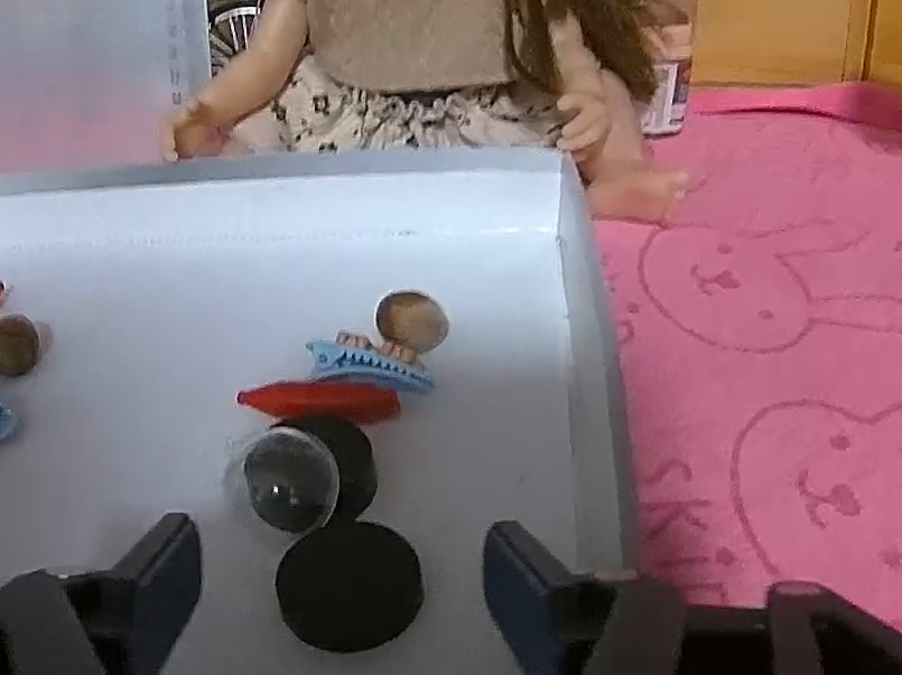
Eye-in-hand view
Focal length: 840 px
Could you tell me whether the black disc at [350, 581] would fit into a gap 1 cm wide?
No.
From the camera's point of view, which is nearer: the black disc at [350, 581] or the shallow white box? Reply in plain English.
Between the black disc at [350, 581] and the shallow white box, the one that comes first in depth is the black disc.
